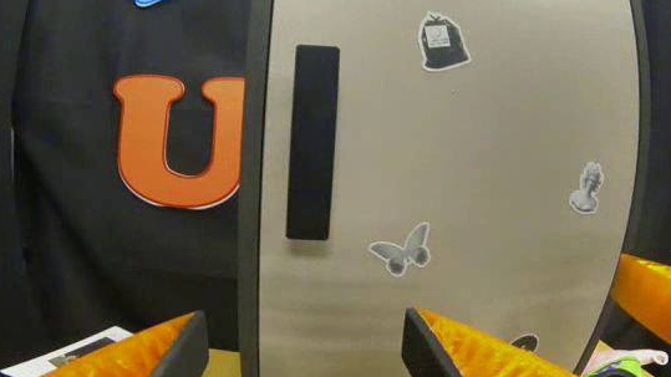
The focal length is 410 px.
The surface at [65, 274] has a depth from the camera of 74cm.
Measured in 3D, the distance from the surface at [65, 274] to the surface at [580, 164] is 96cm.
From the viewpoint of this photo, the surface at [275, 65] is 27cm away.
